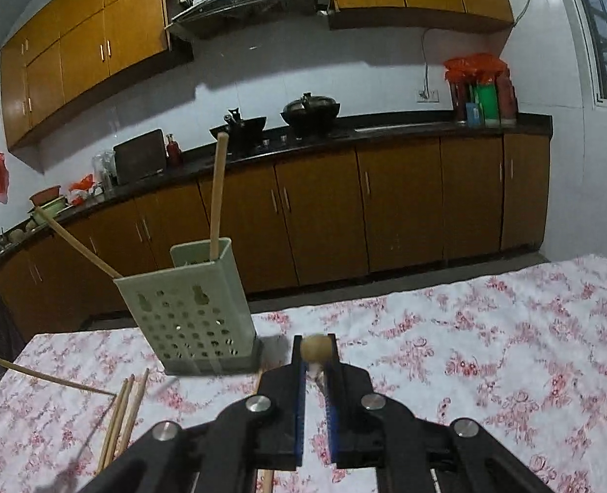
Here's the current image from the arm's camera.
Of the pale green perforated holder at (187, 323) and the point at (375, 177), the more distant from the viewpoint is the point at (375, 177).
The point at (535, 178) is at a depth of 1.32 metres.
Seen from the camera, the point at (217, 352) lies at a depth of 0.32 metres.
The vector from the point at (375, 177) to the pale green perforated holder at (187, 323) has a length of 1.24 metres.
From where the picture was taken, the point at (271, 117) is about 1.79 metres away.
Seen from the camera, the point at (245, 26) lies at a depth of 1.51 metres.
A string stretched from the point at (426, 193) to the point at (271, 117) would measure 1.05 metres.
